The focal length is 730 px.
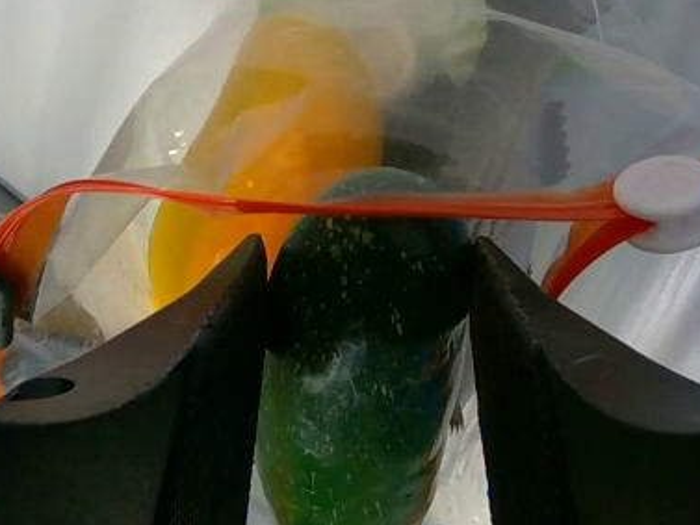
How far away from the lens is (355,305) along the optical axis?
12.9 cm

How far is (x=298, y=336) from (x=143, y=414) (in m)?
0.062

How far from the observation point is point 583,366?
0.270 feet

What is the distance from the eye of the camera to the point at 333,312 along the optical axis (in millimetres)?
131

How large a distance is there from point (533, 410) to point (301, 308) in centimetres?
5.6

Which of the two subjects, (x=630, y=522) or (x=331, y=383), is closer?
(x=630, y=522)

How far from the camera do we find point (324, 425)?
13.6cm

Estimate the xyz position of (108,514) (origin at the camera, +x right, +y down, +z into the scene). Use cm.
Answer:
(-2.2, 2.3, 6.7)

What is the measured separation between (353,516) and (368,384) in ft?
0.105

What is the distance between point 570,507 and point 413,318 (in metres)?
0.059

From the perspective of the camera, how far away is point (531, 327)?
0.098 m

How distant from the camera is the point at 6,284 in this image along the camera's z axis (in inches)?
5.60

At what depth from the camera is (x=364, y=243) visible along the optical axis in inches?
5.10

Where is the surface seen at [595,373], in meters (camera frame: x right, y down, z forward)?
(0.027, 0.012, 0.080)

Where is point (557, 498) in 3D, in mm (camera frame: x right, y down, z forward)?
(22, 25, 79)

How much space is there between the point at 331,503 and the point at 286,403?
0.023 meters

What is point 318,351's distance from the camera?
132 millimetres

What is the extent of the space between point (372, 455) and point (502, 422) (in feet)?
0.125

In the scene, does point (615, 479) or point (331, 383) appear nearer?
point (615, 479)

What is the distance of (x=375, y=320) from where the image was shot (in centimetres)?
12.9
